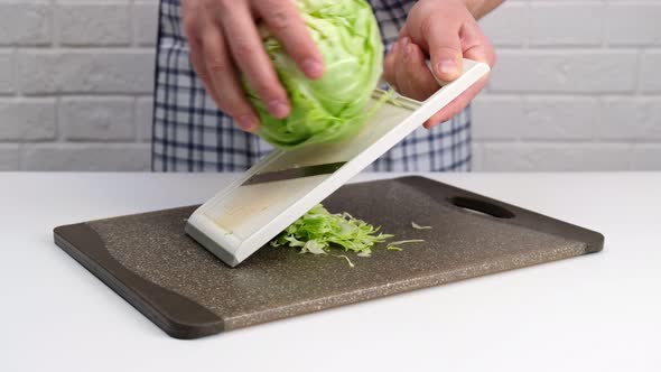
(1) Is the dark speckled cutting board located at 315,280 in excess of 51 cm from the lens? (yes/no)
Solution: yes
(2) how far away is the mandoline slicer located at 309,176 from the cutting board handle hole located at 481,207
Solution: ~24.6 cm
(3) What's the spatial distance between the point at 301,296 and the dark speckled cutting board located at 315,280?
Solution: ~3.6 cm
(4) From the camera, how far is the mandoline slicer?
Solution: ~110.0 cm
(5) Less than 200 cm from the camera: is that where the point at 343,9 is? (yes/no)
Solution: yes
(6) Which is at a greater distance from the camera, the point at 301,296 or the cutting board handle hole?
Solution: the cutting board handle hole
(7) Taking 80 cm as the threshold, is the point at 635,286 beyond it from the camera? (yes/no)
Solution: yes
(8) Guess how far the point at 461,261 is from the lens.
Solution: ~106.5 cm
